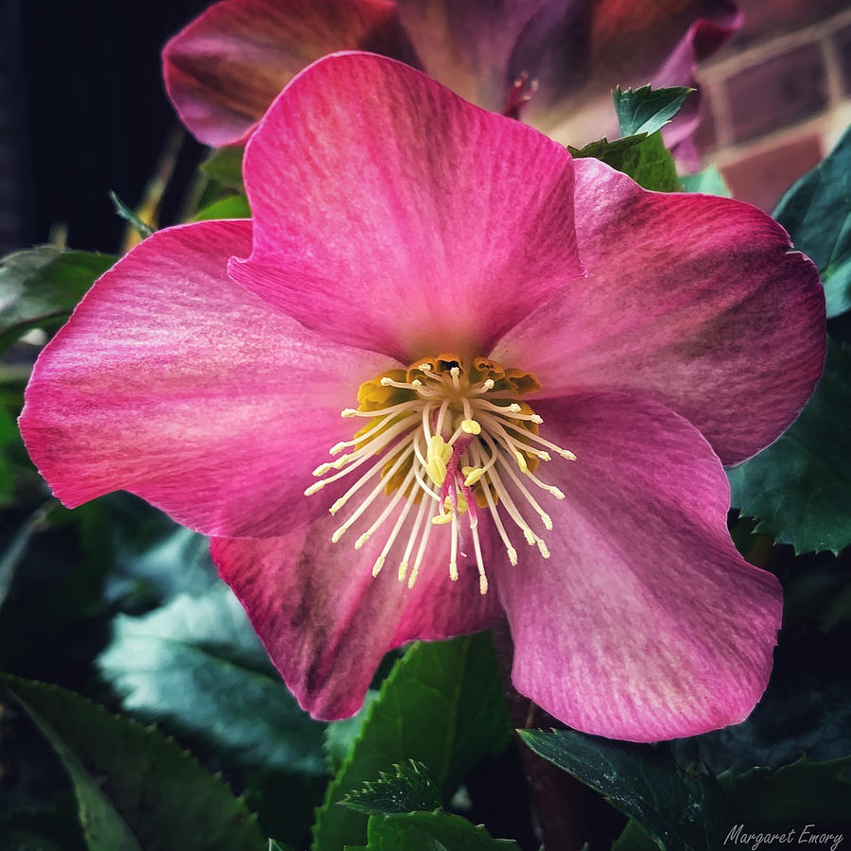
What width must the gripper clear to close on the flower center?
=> 2.3 cm
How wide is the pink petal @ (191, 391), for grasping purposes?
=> 2.8 cm
